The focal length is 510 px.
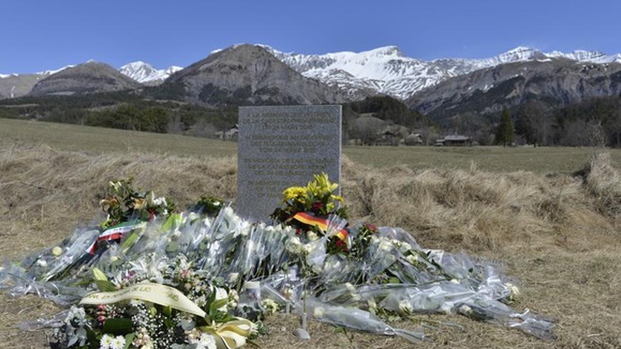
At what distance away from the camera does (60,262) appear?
5449mm

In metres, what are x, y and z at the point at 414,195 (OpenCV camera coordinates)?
(1.91, 0.38, 9.41)

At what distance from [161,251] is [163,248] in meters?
0.06

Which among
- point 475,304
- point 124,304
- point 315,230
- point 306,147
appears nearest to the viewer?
point 124,304

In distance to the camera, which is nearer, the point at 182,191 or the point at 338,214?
the point at 338,214

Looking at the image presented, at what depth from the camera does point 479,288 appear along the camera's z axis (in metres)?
4.71

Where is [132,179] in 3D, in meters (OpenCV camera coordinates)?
(-2.26, 0.06, 6.57)

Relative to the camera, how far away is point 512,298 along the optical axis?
4.70 m

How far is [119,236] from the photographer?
547 centimetres

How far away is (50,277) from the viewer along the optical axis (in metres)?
5.24

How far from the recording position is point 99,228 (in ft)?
19.3

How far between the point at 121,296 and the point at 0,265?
3.66 meters

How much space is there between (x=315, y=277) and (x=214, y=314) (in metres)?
1.39

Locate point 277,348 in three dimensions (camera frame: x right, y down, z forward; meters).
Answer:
(-0.23, 1.24, 3.66)

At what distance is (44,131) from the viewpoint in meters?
51.7

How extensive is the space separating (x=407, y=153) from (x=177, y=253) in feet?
143

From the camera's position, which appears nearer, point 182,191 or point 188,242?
point 188,242

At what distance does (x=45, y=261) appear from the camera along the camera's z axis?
563cm

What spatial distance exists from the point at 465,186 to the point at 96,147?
1340 inches

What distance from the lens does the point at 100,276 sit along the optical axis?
3.79m

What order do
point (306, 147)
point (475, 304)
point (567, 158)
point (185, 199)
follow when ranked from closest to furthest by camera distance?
1. point (475, 304)
2. point (306, 147)
3. point (185, 199)
4. point (567, 158)

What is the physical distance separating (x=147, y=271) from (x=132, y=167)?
8.24 meters

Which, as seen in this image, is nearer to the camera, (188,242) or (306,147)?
(188,242)
